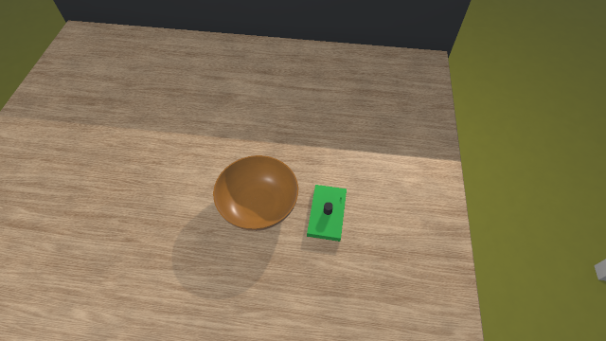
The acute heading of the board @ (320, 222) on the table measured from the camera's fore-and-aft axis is 9°.
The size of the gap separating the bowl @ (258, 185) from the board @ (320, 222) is 40 mm.
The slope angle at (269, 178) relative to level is 38°.
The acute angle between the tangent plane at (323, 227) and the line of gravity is 90°.
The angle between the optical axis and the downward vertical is 34°.
